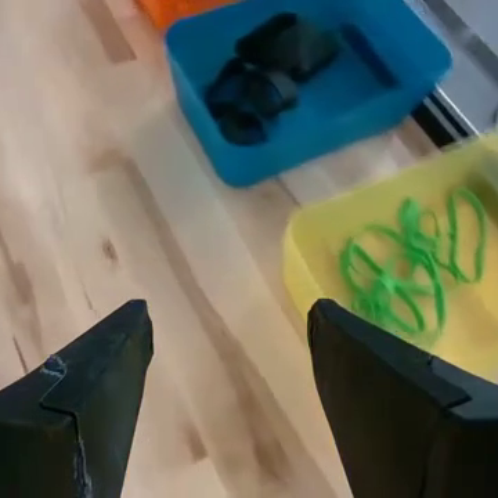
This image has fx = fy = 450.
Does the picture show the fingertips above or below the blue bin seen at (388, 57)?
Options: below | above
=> below
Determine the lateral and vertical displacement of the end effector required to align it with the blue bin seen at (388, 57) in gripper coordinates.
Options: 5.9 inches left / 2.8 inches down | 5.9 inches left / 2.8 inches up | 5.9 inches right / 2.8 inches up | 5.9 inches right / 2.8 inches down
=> 5.9 inches right / 2.8 inches up
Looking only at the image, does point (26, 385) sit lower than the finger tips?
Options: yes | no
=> yes
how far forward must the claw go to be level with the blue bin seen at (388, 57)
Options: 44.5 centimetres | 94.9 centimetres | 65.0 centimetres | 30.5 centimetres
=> 30.5 centimetres
